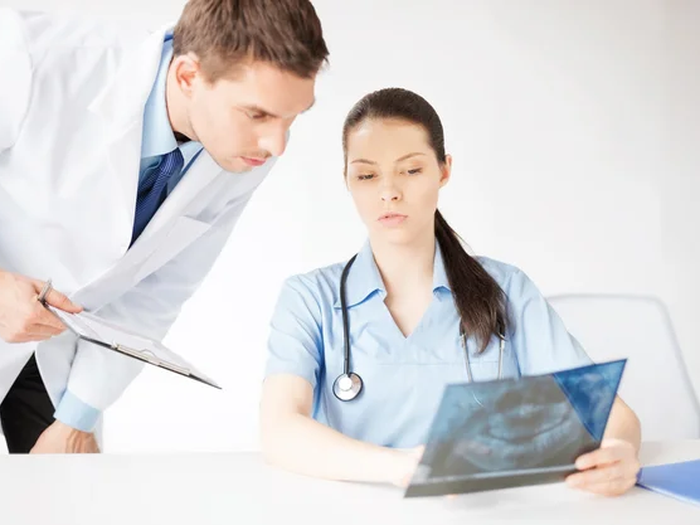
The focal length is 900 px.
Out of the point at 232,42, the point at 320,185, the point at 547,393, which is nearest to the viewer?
the point at 547,393

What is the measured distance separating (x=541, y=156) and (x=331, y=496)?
8.54 ft

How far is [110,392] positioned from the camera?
5.18 feet

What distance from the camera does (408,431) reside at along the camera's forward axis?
4.60 feet

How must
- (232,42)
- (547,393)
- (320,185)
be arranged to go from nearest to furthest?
(547,393) → (232,42) → (320,185)

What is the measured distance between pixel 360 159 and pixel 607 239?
221 cm

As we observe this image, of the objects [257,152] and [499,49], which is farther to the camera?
[499,49]

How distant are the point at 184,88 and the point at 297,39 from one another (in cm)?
22

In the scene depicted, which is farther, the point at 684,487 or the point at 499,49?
the point at 499,49

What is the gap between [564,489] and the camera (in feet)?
3.43

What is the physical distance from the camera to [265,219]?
3.32 metres

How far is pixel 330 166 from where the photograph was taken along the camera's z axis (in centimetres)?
331

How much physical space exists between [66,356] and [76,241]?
0.77 ft

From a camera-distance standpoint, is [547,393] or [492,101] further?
[492,101]

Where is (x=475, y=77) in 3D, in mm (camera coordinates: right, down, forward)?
(472, -698, 3376)

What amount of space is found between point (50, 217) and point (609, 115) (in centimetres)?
257

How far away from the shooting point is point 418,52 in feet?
11.0

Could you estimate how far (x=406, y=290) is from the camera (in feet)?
4.95

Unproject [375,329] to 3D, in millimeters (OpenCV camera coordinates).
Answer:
(42, 108, 1446)

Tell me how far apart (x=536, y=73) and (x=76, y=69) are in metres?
2.35

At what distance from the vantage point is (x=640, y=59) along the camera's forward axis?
3538mm

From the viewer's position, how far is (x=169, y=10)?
3.29 m

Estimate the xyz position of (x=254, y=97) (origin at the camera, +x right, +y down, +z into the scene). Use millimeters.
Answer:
(-129, -223, 1211)
